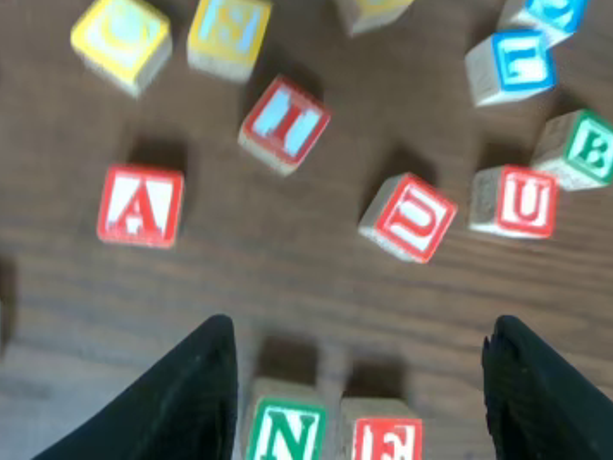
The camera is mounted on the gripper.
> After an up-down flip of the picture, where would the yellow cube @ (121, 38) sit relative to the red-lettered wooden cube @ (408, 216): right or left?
left
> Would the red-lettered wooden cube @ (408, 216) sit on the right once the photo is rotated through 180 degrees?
no
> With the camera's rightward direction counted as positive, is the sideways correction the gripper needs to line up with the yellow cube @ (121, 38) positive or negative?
negative
